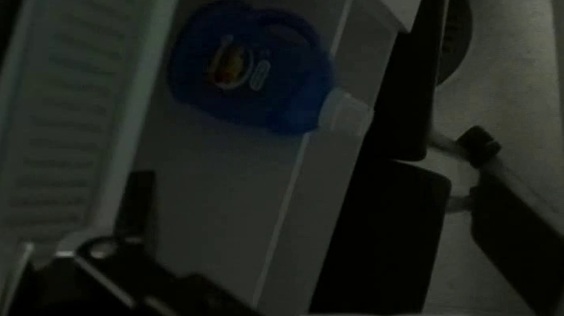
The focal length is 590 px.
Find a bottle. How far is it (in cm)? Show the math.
Position in the image: (251, 72)
Edge pixels: (261, 127), (289, 12)
Size in pixels = sqrt((289 - 261)^2 + (127 - 12)^2) = 118 px
Actual size ≈ 7.1 cm
Distance = focal length * actual size / size in pixels = 590 * 7.1 / 118 = 35.5 cm
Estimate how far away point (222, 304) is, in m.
0.094
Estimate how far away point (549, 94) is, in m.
0.872
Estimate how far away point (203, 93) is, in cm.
35.8
